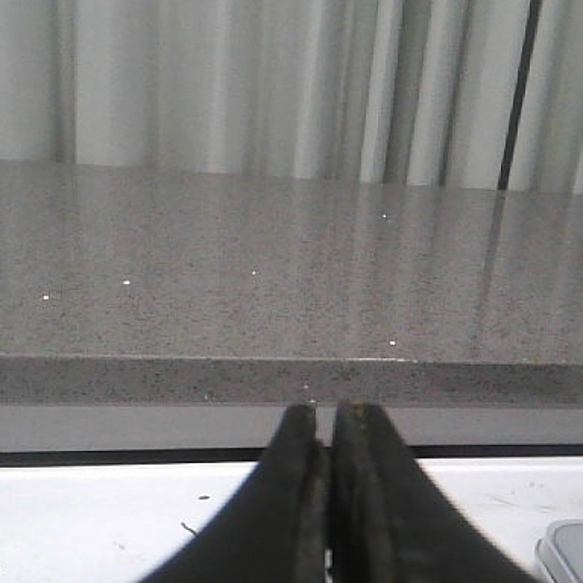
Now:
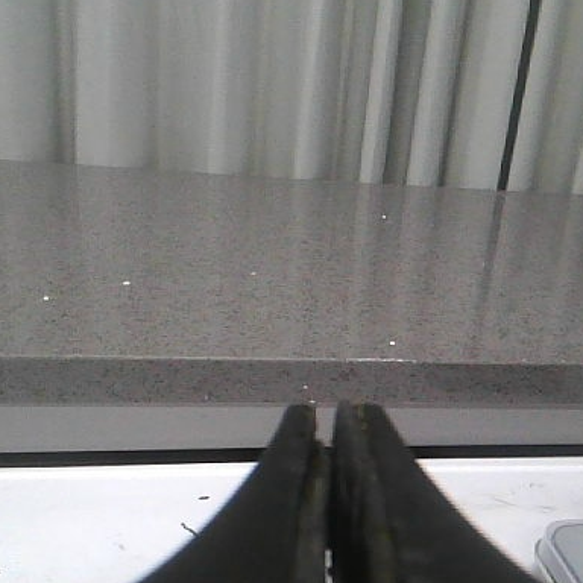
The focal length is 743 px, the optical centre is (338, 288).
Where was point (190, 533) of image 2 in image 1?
[190, 533]
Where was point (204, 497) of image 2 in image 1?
[204, 496]
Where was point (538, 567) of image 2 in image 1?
[538, 566]
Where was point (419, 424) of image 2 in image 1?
[420, 423]
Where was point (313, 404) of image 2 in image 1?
[313, 404]
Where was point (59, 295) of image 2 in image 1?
[59, 294]
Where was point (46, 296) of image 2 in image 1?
[46, 296]
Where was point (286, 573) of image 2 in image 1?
on the gripper
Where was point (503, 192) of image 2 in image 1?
[503, 191]
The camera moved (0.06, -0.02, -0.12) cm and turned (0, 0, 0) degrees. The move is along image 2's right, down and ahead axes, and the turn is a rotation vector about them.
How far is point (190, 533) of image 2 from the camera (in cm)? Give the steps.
In image 1: (190, 533)
Lens distortion: small
Without the rotation = (190, 533) rotated by (0, 0, 0) degrees = (190, 533)
Disparity in x = 190 - 190 = 0 px, too small to triangulate
Estimated depth: about 53.1 cm
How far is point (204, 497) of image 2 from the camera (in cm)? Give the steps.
In image 1: (204, 496)
Lens distortion: small
Without the rotation = (204, 496) rotated by (0, 0, 0) degrees = (204, 496)
Disparity in y = 496 - 497 = -1 px, too small to triangulate
Estimated depth: about 56.8 cm
